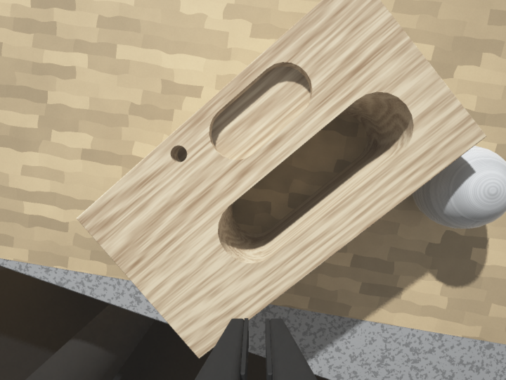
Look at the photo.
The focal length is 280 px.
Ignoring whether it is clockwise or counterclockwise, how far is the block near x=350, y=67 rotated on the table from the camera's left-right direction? 40 degrees
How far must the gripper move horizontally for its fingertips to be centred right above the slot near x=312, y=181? 8 centimetres
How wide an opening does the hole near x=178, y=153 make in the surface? 1 centimetre
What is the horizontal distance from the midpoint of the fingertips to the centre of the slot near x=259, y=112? 11 centimetres
